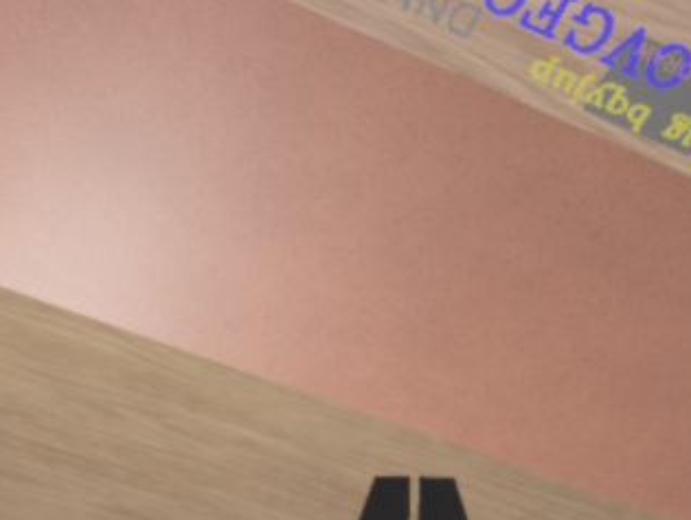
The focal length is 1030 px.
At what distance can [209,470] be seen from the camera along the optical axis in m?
1.743

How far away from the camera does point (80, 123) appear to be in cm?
57.2

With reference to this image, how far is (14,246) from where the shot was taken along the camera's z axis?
2.069 ft

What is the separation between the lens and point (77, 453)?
174.3cm

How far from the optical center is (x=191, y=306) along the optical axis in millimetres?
648

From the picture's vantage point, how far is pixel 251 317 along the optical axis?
2.130 feet

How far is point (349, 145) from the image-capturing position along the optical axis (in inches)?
22.28

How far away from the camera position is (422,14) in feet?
1.682
